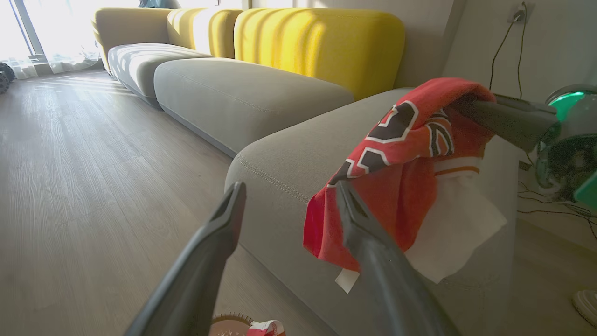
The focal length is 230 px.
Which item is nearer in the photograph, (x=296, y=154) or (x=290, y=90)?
(x=296, y=154)

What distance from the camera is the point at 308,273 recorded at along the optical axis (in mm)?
420

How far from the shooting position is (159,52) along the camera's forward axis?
1601 mm

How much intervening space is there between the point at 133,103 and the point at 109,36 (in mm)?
967

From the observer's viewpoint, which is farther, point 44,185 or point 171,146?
point 171,146

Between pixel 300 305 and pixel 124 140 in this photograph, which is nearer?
pixel 300 305

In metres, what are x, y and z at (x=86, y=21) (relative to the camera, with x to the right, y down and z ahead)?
(-2.530, -1.681, 2.596)

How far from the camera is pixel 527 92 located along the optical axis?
3.488 ft

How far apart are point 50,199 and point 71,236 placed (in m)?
0.275

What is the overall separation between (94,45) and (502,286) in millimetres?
4076

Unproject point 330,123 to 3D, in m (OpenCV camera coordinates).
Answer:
(0.092, -0.102, 0.618)

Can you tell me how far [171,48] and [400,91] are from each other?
68.92 inches

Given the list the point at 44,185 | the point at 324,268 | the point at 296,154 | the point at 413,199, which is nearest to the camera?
the point at 413,199

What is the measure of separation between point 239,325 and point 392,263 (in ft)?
1.470

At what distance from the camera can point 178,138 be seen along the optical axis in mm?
1301

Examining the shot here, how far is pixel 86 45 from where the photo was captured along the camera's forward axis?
106.22 inches

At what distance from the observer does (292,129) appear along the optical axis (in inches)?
24.23

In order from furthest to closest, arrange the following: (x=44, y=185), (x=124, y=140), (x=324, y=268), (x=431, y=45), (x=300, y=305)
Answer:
(x=124, y=140), (x=431, y=45), (x=44, y=185), (x=300, y=305), (x=324, y=268)

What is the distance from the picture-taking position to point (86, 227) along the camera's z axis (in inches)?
28.98

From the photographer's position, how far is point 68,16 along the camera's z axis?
8.175ft

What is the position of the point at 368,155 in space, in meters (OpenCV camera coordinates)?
(0.053, -0.004, 0.167)

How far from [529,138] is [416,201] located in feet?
0.291

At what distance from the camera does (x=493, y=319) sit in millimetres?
293
